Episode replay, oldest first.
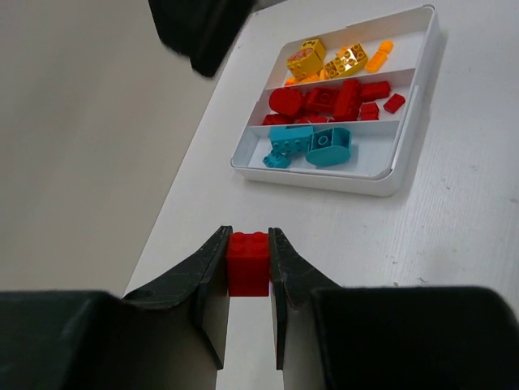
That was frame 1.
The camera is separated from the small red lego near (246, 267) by 0.119 m.
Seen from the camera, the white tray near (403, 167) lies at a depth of 0.385 m.
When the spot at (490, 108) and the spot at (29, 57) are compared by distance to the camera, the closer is the spot at (490, 108).
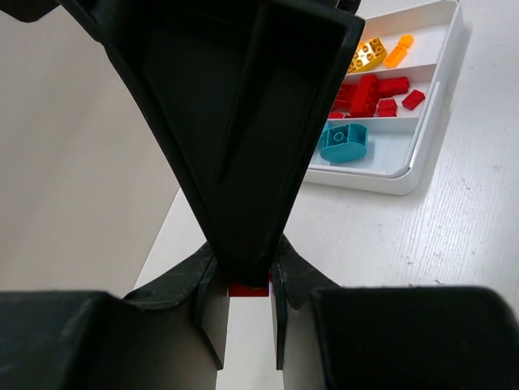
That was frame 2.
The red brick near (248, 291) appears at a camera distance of 0.120 m.
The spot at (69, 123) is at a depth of 0.496 m.
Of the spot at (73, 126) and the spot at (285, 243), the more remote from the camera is the spot at (73, 126).
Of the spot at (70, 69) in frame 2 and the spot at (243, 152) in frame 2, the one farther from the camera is the spot at (70, 69) in frame 2.
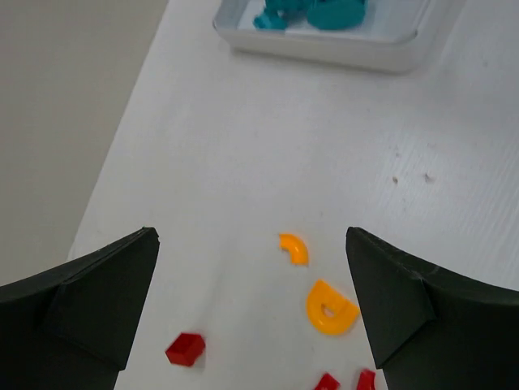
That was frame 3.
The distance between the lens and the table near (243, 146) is 0.403 m.
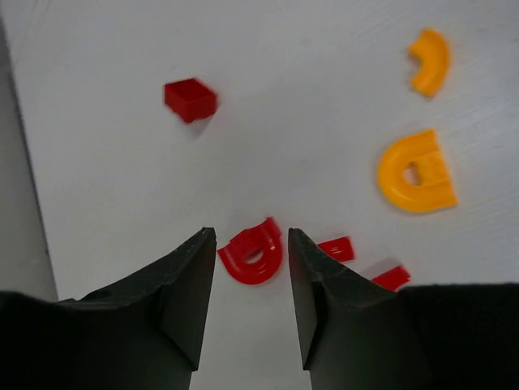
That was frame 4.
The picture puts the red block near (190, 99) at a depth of 0.248 m.
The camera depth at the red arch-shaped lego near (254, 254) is 0.237 m.
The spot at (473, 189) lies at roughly 0.185 m from the camera.
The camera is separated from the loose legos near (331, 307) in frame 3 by 0.301 m.
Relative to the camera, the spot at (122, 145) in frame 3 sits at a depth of 0.550 m.
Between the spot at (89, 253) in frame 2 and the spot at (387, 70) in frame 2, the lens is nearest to the spot at (387, 70) in frame 2.
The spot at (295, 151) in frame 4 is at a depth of 0.238 m.
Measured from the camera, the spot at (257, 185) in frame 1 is 0.531 m away.
